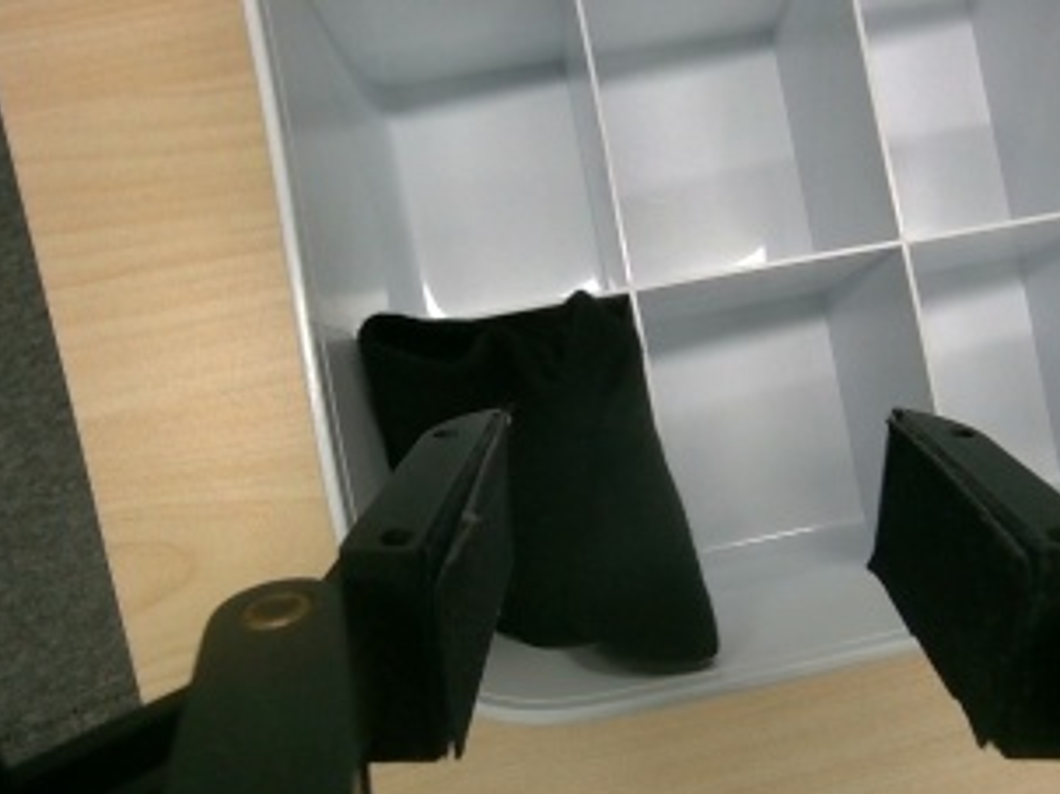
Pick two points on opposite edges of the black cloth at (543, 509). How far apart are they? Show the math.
True size ≈ 7.1 cm
Edges: (492, 321), (579, 641)
Apparent size = √((579 − 492)² + (641 − 321)²) = 332 px
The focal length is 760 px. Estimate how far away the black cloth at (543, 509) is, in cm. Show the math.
Depth = focal length × true size ÷ apparent size = 760 × 7.1 ÷ 332 = 16.3 cm
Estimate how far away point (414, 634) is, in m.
0.071
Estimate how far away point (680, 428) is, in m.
0.221
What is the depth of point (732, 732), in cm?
22.2
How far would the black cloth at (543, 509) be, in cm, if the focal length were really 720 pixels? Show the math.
Depth = focal length × true size ÷ apparent size = 720 × 7.1 ÷ 332 = 15.4 cm
